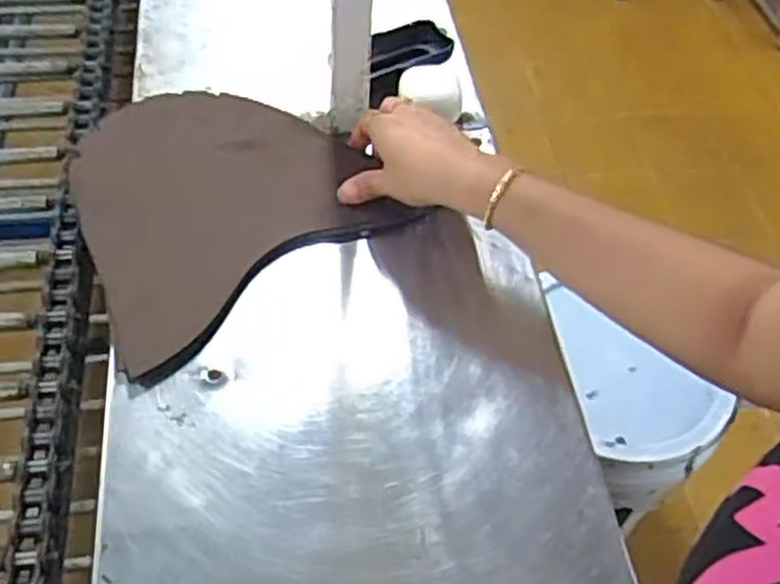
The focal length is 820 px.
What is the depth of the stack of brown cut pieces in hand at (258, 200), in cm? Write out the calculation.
Edges: (110, 329), (376, 160)
Real size: about 24.0 cm
Size in pixels = sqrt((376 - 110)^2 + (329 - 160)^2) = 315 px
Depth = focal length * real size / size in pixels = 820 * 24.0 / 315 = 62.5 cm
